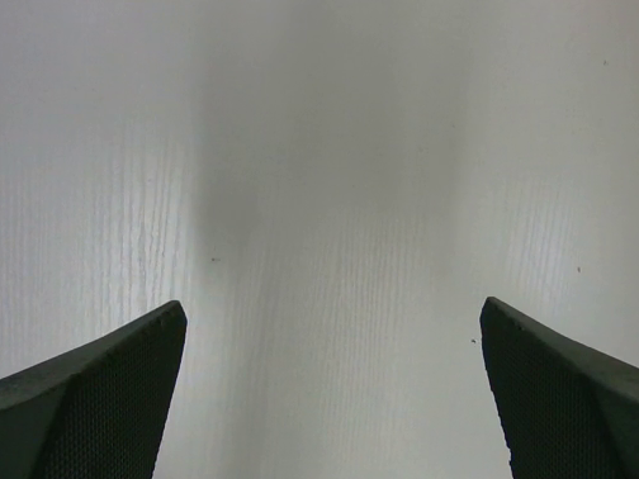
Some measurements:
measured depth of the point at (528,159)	31.6 centimeters
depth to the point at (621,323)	34.3 centimeters
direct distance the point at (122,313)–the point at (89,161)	8.5 centimeters
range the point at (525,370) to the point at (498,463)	27.1 centimeters
